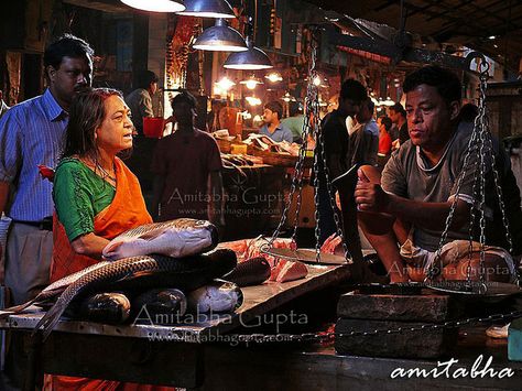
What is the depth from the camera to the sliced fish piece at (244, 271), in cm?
411.3
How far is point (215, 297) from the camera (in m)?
3.32
